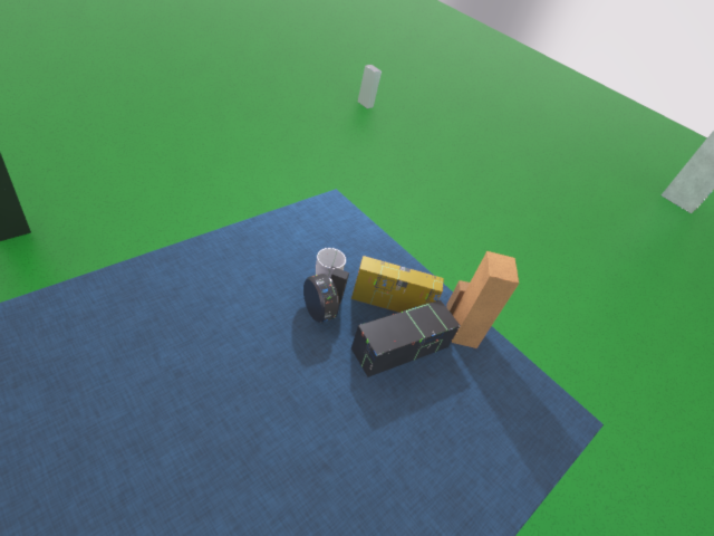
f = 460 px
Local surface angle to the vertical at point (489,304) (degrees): 0
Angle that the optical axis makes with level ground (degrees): 44
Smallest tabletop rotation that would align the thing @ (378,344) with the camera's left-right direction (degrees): 28
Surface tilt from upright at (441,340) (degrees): 0
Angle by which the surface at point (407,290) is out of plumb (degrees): 0
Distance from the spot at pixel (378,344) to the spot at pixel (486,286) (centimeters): 20
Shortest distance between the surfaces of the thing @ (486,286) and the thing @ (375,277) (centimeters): 4
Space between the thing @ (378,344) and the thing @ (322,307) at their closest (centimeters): 5
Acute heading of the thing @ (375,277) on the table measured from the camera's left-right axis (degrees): 11
